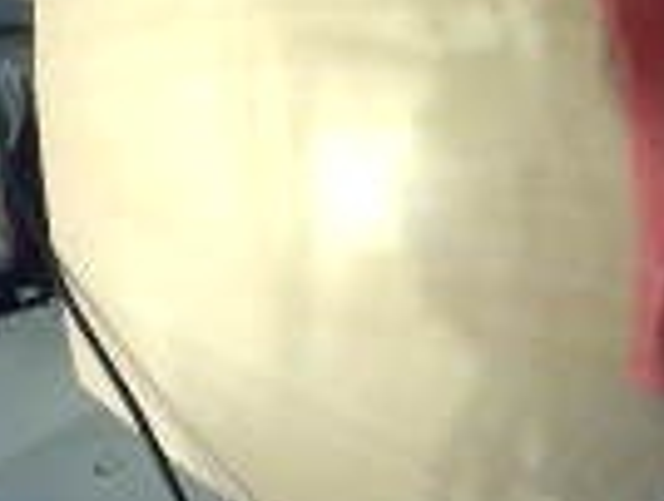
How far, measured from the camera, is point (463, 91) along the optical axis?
0.242 feet

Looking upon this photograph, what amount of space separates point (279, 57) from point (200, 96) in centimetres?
2.9

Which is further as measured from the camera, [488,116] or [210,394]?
[210,394]

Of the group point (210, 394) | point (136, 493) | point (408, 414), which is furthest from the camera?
point (136, 493)

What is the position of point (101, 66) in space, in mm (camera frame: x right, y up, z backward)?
(-85, 73, -115)

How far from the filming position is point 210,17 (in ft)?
0.298

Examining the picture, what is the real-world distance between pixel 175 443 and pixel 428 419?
0.134 meters

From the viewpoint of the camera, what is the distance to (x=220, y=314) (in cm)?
12.2

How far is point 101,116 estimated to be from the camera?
0.401 feet

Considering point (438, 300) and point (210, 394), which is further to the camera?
point (210, 394)

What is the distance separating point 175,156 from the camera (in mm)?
111

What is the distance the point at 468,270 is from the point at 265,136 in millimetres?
60

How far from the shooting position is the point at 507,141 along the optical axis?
0.073 metres

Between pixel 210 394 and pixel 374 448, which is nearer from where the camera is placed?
pixel 374 448

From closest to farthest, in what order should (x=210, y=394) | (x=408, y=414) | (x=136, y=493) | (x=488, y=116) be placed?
(x=488, y=116)
(x=408, y=414)
(x=210, y=394)
(x=136, y=493)

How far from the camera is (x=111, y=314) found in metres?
0.157

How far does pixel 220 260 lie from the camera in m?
0.115

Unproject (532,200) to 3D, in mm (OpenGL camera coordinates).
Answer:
(42, 10, -74)

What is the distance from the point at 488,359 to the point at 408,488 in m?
0.054

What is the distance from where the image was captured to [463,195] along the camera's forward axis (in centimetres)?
8.0

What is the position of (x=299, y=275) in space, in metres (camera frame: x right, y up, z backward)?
(-0.009, -0.007, -0.104)

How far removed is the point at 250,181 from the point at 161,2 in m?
0.068

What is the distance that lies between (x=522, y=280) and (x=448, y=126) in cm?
3.6
